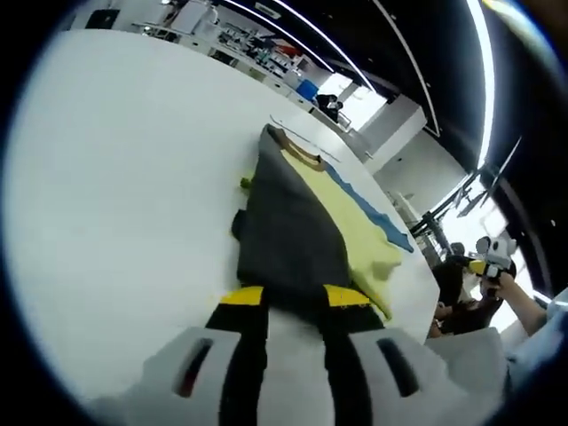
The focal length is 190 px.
Along the camera's viewing axis, point (404, 205) is 2.1 m out.
Point (163, 205) lies at roughly 0.1 m from the camera.
In this photo, of point (413, 327) and the dark grey sleeve at pixel (293, 240), the one closer to the camera is the dark grey sleeve at pixel (293, 240).
Point (409, 122) and the dark grey sleeve at pixel (293, 240) sit about 4.8 m from each other.
The depth of point (374, 82) minus the depth of point (409, 122) comes out to 0.9 m.
